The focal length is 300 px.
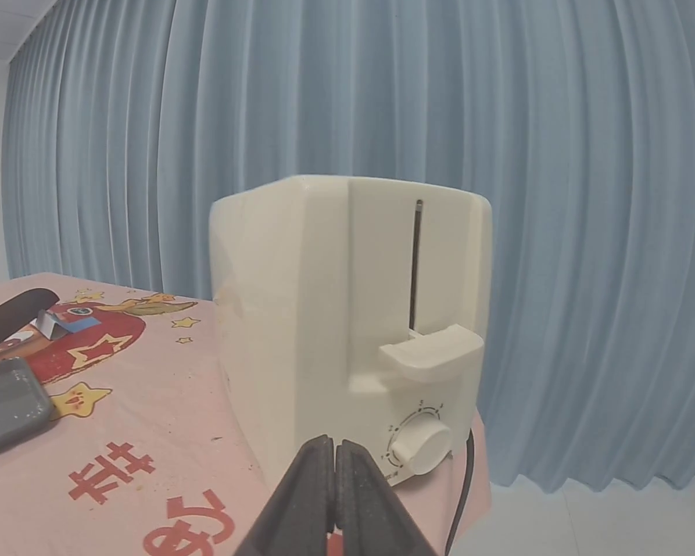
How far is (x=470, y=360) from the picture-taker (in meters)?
0.123

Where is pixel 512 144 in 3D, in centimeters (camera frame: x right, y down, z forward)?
(44.2, -35.9, 71.4)

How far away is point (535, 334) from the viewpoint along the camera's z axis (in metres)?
0.801

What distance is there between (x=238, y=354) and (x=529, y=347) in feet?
2.995

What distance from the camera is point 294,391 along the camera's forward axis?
0.109 m

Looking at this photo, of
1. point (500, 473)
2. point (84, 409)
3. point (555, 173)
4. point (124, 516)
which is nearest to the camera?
point (124, 516)

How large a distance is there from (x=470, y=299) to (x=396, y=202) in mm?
68

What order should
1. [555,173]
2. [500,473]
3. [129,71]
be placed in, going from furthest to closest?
[129,71]
[500,473]
[555,173]

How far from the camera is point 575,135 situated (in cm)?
64.1

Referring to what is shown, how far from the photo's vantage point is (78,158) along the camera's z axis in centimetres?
130.1

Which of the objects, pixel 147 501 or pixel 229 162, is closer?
pixel 147 501

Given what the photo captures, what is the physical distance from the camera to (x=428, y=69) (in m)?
0.714

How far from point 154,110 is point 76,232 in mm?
1001

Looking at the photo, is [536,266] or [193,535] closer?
[193,535]

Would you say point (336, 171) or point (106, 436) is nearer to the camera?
point (106, 436)

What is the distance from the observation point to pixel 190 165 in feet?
3.488

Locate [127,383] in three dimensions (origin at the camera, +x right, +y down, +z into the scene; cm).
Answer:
(-20.5, 9.7, 23.1)

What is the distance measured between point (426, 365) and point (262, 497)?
0.121 m

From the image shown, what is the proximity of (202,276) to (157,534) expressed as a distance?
110.7 centimetres

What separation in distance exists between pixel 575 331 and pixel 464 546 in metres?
0.726

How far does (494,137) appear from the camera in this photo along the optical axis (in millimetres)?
728

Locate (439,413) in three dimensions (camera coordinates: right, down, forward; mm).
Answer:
(48, 71, 145)

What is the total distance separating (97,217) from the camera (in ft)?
4.280
